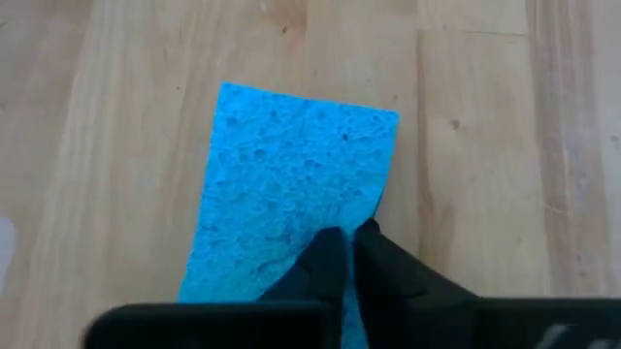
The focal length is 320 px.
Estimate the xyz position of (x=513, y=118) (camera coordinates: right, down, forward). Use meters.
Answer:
(0.067, -0.020, 0.103)

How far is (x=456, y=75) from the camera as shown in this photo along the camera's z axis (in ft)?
0.345

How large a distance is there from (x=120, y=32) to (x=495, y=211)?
0.138 meters

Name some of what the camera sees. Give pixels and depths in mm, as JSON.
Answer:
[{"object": "flat bright-blue rectangular sponge", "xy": [292, 195], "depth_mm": 94}]

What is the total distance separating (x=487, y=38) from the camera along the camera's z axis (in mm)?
107

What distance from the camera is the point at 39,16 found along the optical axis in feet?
0.349

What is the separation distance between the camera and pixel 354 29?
0.107m

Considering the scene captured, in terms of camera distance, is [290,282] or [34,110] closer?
[290,282]

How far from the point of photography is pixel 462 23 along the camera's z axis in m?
0.108

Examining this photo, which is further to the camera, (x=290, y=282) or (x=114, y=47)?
(x=114, y=47)

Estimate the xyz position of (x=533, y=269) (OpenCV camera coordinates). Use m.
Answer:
(0.069, 0.029, 0.097)

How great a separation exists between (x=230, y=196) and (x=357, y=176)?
3.9 centimetres

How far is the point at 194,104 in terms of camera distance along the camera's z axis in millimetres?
103

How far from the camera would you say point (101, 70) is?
0.342 feet

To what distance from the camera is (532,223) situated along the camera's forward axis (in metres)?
0.099

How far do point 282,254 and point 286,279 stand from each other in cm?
2.7
